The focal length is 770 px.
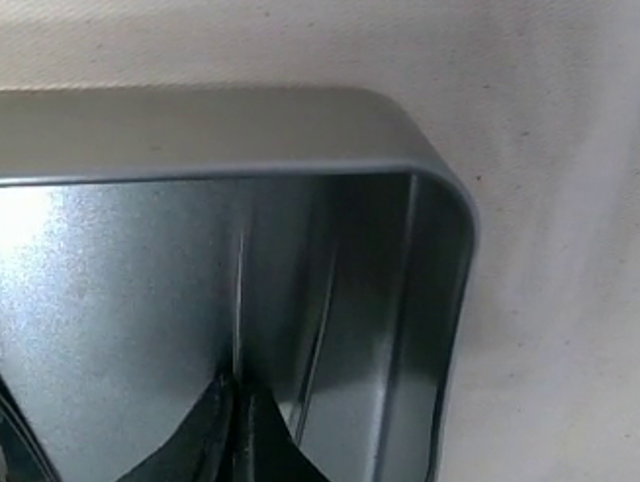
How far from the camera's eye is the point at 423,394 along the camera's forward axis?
0.443 feet

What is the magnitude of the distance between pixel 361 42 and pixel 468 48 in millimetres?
17

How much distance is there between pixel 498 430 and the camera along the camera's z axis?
0.166 meters

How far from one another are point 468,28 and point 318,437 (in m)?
0.084

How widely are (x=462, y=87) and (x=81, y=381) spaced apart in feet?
0.279

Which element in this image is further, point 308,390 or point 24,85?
point 308,390

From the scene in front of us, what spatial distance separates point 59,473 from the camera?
0.151m

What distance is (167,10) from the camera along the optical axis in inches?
4.34

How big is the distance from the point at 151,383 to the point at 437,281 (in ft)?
0.189

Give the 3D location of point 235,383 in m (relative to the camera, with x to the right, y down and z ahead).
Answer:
(-0.016, 0.027, 0.141)

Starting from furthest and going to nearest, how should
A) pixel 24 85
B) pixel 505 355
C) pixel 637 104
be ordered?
pixel 505 355 > pixel 637 104 > pixel 24 85

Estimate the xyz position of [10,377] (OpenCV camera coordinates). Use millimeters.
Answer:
(-57, 25, 136)

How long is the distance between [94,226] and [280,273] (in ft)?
0.108

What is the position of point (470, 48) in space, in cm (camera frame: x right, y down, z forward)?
(2.3, -2.9, 12.1)

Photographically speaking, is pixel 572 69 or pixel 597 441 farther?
pixel 597 441

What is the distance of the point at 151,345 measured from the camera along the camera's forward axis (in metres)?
0.139

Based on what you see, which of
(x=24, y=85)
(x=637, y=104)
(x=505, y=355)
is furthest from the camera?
(x=505, y=355)

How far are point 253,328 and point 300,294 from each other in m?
0.011

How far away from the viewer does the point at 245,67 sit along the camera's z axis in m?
0.116

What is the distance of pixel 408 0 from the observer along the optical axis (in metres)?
0.116

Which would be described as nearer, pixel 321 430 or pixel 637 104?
pixel 637 104

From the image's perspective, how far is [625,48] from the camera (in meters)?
0.126

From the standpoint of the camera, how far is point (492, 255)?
0.466ft
